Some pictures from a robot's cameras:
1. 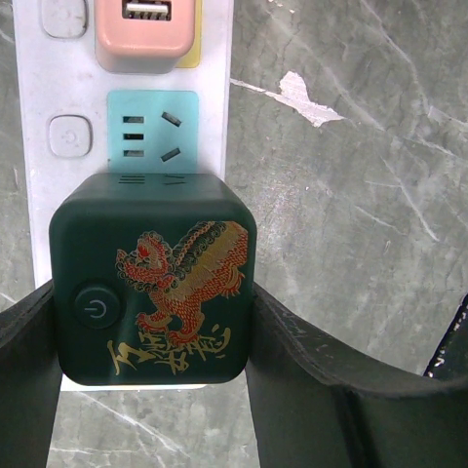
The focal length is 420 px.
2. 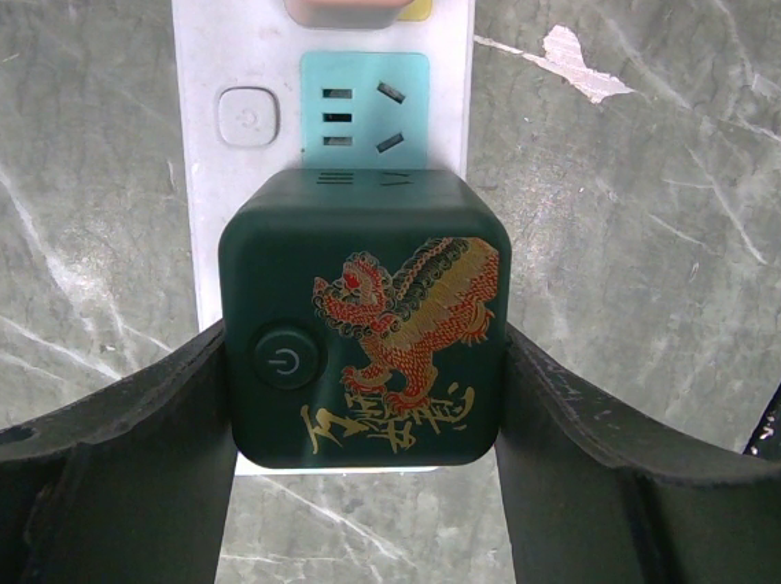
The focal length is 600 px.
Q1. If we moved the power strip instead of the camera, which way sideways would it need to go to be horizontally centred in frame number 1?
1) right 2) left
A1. 1)

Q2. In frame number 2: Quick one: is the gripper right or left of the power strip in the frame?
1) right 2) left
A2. 1)

